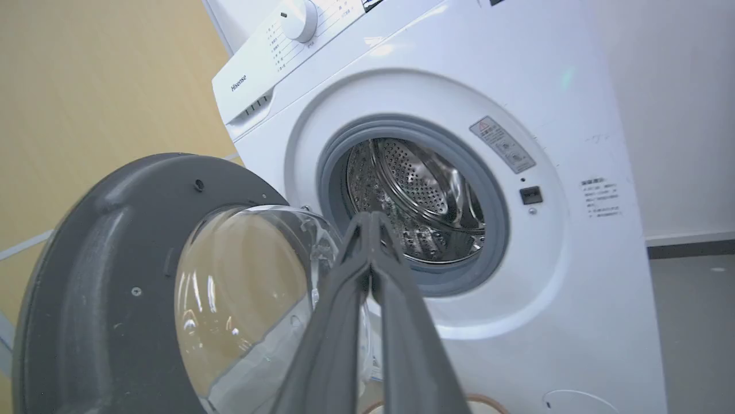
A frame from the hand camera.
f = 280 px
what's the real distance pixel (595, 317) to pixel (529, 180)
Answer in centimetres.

Somewhere around 20.4 cm.

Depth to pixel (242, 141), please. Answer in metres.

It's about 0.586 m away.

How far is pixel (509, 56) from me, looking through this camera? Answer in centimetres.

Around 27.9 cm.

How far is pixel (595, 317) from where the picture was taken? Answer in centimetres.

Depth: 35.8 cm.

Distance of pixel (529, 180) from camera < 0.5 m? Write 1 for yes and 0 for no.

1

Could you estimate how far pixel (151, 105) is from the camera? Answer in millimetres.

Estimated at 861 mm.

